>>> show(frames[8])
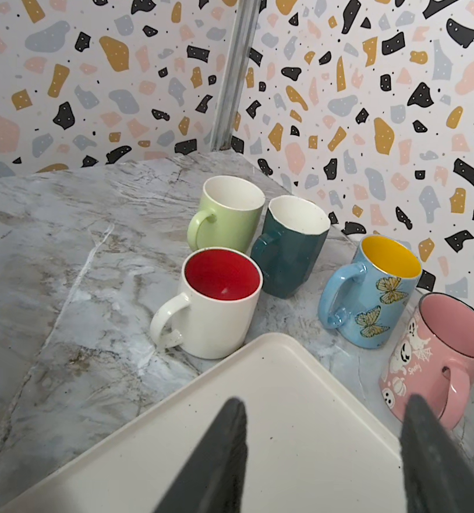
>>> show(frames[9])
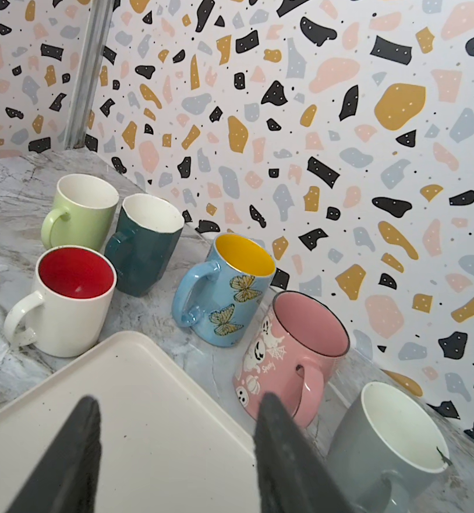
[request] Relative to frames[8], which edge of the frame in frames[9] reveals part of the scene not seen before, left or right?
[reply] right
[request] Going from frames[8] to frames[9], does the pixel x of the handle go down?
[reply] yes
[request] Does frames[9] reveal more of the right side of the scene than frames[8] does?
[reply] yes
